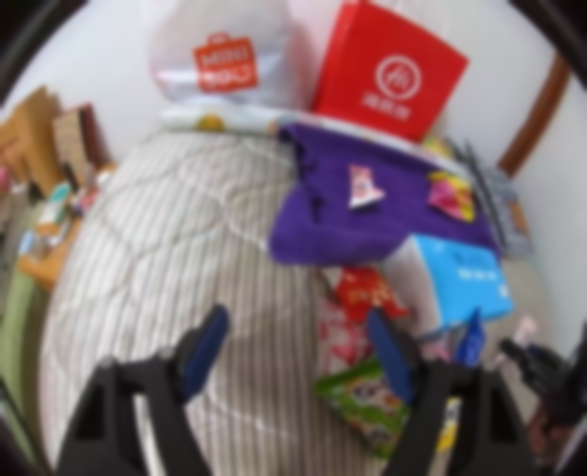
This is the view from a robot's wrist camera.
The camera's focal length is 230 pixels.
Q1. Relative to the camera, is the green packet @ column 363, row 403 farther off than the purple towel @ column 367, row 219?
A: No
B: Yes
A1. A

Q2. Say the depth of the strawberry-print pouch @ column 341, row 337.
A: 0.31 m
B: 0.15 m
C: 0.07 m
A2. B

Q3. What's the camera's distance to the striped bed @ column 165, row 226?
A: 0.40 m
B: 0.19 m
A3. B

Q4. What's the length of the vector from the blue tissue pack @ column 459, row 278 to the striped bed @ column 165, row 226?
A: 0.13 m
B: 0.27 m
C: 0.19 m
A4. B

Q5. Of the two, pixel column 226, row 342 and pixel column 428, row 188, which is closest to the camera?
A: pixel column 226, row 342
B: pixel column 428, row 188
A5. A

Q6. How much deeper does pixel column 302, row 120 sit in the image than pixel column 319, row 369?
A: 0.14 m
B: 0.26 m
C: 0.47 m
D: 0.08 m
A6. A

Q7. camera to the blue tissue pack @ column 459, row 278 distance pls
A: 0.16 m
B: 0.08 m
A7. A

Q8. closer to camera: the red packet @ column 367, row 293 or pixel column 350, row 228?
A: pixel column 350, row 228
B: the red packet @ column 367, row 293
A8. B

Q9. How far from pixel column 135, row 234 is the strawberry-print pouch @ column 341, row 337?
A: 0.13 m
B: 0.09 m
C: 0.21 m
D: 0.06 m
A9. C

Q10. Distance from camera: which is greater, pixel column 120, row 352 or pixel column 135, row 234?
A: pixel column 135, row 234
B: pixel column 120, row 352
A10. A

